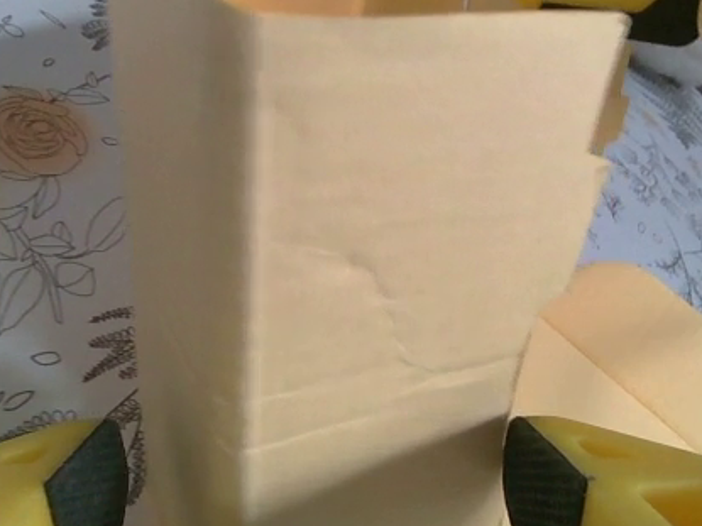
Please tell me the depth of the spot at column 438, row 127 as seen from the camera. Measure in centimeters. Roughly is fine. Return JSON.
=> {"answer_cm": 7}
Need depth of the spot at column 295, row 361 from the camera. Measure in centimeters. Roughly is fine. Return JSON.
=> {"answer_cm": 7}
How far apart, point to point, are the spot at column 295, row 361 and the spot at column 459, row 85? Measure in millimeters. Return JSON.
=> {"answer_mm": 34}
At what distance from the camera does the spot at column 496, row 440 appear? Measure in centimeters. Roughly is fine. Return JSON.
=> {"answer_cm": 10}
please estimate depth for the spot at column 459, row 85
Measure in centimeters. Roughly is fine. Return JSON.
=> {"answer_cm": 6}
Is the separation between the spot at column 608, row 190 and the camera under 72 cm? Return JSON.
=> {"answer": true}
